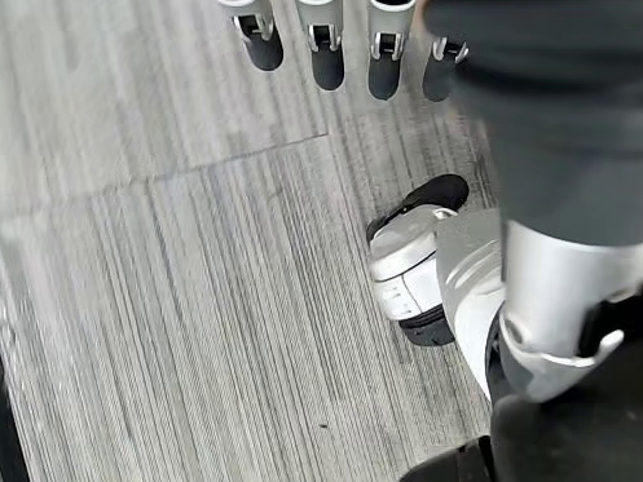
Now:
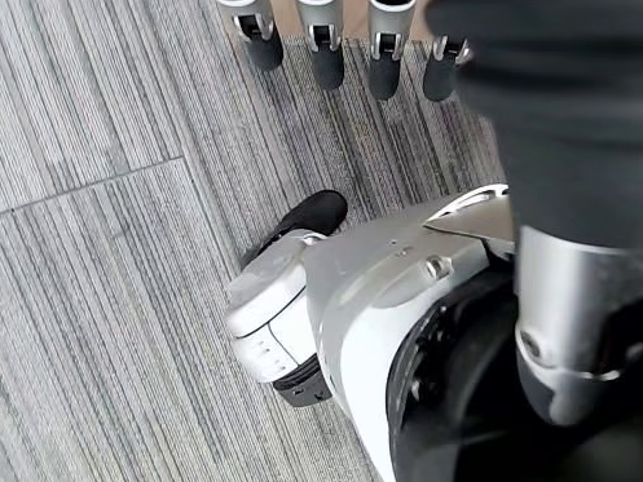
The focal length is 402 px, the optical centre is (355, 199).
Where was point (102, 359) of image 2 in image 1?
[252, 295]
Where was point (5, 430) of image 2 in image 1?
[175, 341]
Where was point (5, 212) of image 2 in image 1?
[195, 169]
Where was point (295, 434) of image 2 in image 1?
[402, 392]
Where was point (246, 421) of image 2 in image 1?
[360, 371]
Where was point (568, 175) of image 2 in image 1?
on the gripper
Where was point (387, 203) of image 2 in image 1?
hidden
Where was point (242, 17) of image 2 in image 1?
on the gripper
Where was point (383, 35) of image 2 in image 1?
on the gripper
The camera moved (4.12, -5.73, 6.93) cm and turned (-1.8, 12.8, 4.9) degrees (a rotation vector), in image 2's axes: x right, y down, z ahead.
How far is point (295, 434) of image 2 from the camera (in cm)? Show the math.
Same point in image 1: (402, 392)
Lens distortion: small
Without the rotation = (402, 392) rotated by (1.8, -12.8, -4.9) degrees = (327, 375)
Shift in y = 375 - 434 = -59 px
Pixels from centre = 375 - 199 = 176 px
Depth = (focal length * move down - pixels from centre * move ahead) / shift = (402 * (-5.73) - 176 * 6.93) / (-59) = (-2303.46 - 1219.68) / (-59) = -3523.14 / (-59) = 59.7 cm
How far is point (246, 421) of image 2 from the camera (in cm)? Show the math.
Same point in image 1: (360, 371)
Lens distortion: small
Without the rotation = (360, 371) rotated by (1.8, -12.8, -4.9) degrees = (284, 362)
Shift in y = 362 - 421 = -59 px
Pixels from centre = 362 - 199 = 163 px
Depth = (focal length * move down - pixels from centre * move ahead) / shift = (402 * (-5.73) - 163 * 6.93) / (-59) = (-2303.46 - 1129.59) / (-59) = -3433.05 / (-59) = 58.2 cm
